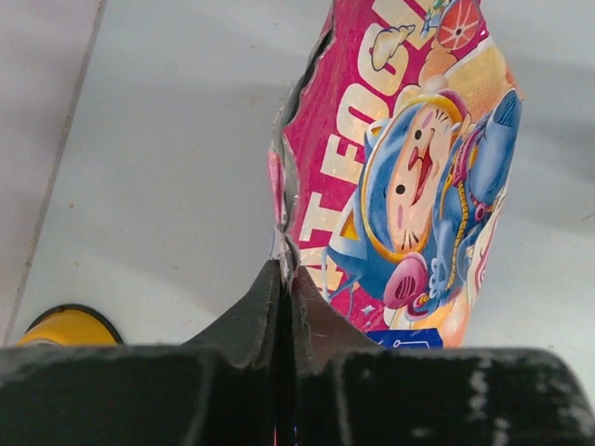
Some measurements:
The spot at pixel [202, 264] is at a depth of 18.7 inches.
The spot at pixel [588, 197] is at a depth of 13.8 inches.
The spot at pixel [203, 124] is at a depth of 19.1 inches.
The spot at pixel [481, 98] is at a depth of 7.7 inches.
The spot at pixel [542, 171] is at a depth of 14.3 inches.
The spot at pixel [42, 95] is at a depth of 21.0 inches.
